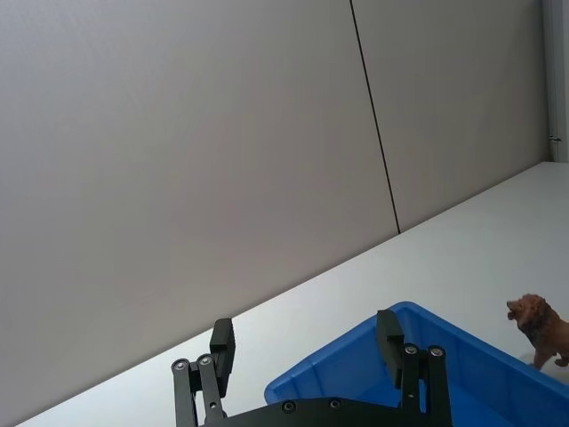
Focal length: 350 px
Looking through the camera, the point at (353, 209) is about 64.0 cm away.
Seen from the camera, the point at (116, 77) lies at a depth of 45.8 cm.
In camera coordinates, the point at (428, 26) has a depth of 62.0 cm.
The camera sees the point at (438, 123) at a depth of 67.2 cm.
